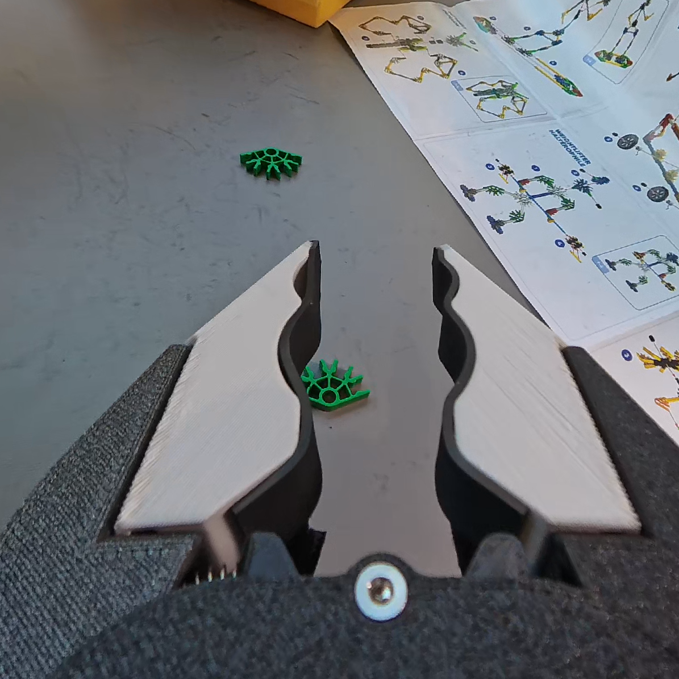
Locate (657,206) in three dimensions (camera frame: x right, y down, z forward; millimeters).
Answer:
(240, -101, 314)

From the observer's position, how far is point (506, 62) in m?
0.39

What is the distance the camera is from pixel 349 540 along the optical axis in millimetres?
189

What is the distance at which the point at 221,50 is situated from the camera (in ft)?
1.12

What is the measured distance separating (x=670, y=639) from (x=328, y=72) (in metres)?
0.39

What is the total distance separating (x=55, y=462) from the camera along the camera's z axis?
19.3 centimetres

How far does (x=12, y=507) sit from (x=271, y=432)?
0.15 m

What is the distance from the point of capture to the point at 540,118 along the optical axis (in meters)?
0.35

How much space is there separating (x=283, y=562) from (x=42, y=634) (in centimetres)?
2.7

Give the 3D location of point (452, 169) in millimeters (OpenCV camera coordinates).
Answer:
(82, -122, 309)

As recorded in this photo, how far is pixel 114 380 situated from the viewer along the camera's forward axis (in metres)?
0.21

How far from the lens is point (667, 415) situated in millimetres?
232

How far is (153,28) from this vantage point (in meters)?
0.34

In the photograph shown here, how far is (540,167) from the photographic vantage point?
0.32 m

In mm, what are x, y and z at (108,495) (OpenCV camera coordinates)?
(-33, 22, 72)
